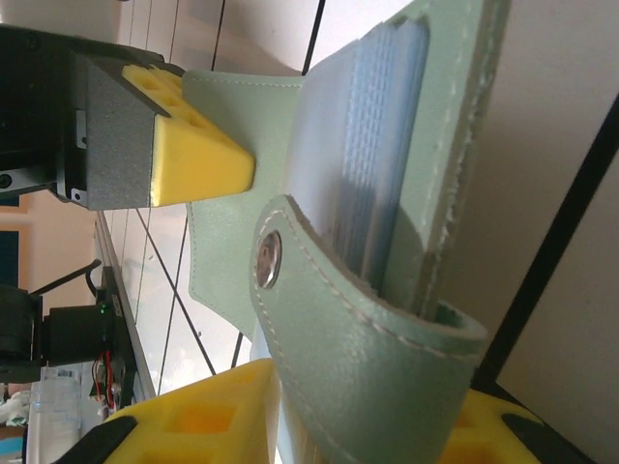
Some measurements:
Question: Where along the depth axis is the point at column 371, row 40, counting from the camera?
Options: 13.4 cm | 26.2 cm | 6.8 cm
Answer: 6.8 cm

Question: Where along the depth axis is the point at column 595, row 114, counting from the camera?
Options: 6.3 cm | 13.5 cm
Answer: 6.3 cm

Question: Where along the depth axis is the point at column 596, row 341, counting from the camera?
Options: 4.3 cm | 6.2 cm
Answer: 6.2 cm

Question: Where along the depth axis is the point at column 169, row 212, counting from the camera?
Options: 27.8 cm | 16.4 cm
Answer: 27.8 cm

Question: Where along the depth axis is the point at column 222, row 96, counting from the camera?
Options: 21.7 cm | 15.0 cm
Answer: 15.0 cm

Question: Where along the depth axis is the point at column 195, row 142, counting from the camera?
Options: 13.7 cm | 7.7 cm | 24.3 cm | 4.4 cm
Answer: 13.7 cm

